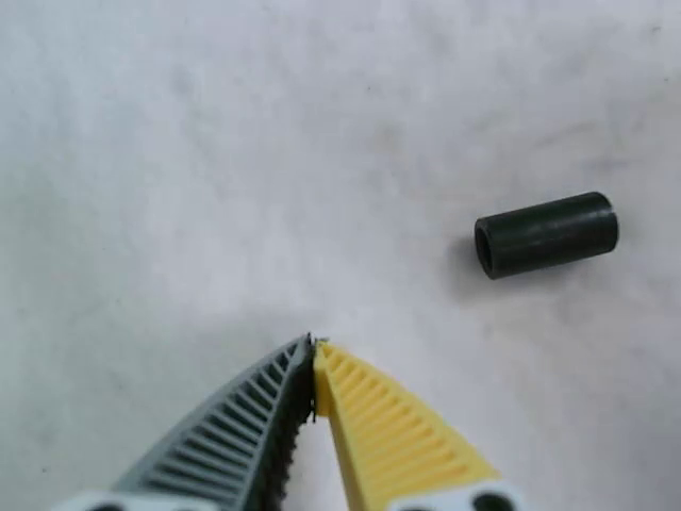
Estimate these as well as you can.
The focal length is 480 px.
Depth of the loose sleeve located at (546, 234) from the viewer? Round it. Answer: 0.13 m or so.
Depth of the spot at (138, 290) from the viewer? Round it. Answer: 0.15 m or so.
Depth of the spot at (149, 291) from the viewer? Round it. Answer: 0.15 m or so.
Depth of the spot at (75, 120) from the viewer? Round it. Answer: 0.16 m or so.
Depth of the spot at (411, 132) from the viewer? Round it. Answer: 0.15 m or so.
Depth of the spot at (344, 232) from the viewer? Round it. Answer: 0.15 m or so.
